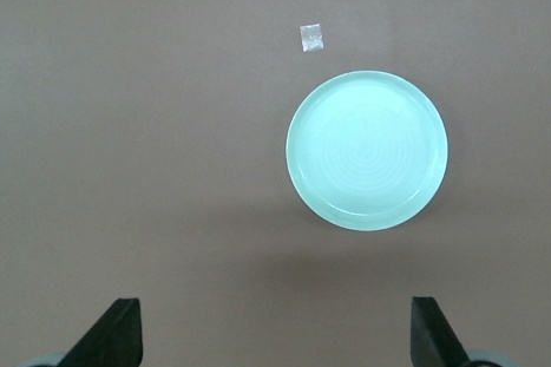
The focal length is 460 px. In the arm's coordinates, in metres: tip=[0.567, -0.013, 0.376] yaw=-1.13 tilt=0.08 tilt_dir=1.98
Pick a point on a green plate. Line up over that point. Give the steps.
Green plate: at (366, 141)
Where the gripper would land: (324, 160)
Offset right in the picture ≈ 0.049 m
Offset up in the picture ≈ 0.022 m
Picture right, in the arm's axes = (cos(yaw), sin(yaw)) = (cos(-1.13), sin(-1.13)) = (0.427, -0.904)
Picture up, in the arm's axes = (-sin(yaw), cos(yaw)) = (0.904, 0.427)
Move = offset right · picture right + offset up · picture up = 0.049 · (0.427, -0.904) + 0.022 · (0.904, 0.427) = (0.041, -0.035) m
Goal = tip + move = (0.567, -0.013) + (0.041, -0.035) = (0.608, -0.048) m
Distance to move = √(0.041² + (-0.035)²) = 0.054 m
Already lined up (within 0.02 m)? 0.054 ≥ 0.02, so no
